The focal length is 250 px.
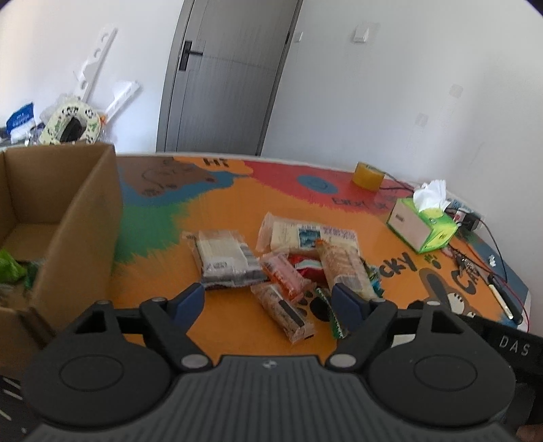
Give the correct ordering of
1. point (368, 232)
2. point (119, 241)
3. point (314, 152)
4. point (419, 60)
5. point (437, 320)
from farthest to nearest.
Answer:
point (314, 152) → point (419, 60) → point (368, 232) → point (119, 241) → point (437, 320)

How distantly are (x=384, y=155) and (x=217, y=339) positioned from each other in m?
1.043

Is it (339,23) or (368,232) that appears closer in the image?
(368,232)

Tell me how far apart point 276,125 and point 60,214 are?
179.6 cm

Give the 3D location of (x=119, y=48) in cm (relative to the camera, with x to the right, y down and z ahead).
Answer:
(-99.4, -118.3, 113.4)

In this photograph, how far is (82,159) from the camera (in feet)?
0.637

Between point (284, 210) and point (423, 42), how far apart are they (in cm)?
100.3

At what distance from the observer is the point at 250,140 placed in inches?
78.49

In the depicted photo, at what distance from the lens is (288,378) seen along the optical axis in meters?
0.053

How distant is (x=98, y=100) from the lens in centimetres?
127.4

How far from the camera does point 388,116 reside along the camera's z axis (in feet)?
3.066

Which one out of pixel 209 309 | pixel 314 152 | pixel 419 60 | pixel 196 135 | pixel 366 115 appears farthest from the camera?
pixel 196 135

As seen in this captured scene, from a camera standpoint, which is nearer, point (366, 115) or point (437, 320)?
point (437, 320)

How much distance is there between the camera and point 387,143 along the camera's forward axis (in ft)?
3.153

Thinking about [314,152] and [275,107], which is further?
[275,107]

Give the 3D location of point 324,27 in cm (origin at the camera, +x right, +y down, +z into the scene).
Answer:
(35.4, -127.0, 121.2)

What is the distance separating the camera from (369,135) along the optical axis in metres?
1.049

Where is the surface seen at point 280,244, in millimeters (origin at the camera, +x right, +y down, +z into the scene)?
(12, 19, 279)

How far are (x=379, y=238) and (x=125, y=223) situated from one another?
1.243 feet

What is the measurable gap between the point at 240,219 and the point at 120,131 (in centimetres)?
167.3

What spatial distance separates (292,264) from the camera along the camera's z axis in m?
0.274

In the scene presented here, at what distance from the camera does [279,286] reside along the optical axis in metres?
0.229

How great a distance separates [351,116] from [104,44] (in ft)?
5.323
